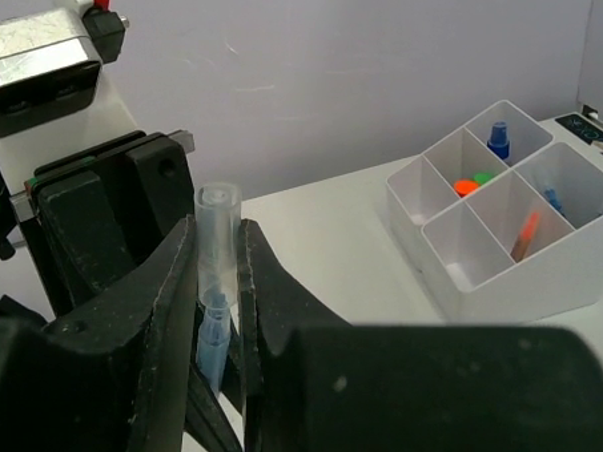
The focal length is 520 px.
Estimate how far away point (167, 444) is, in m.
0.08
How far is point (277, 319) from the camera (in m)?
0.08
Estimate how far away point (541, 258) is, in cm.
44.1
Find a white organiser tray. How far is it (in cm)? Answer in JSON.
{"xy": [458, 239], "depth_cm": 54.2}
